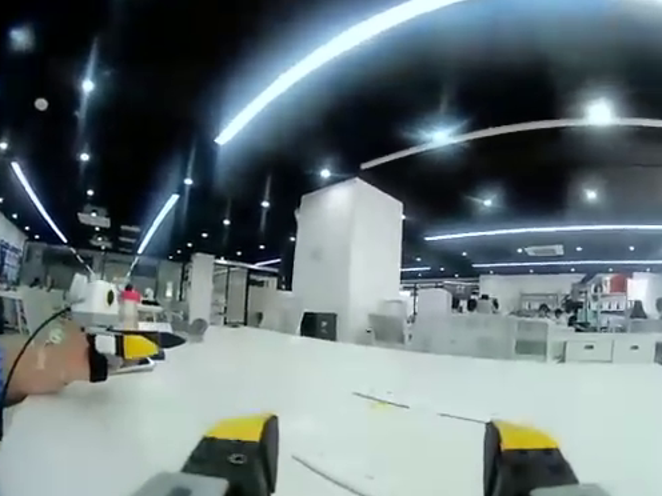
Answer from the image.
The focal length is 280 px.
Estimate how far from the lens pixel (276, 259) is. Use a full sentence. Answer: From where the picture was taken, pixel (276, 259) is about 16.7 ft away.
distance from pixel (276, 259) to pixel (247, 230)? Tell me briefly. Answer: The distance of pixel (276, 259) from pixel (247, 230) is about 2.5 ft.
Please tell me the depth of pixel (507, 407) as seen from the camera. Tell me briefly. Answer: The depth at pixel (507, 407) is 0.9 ft.
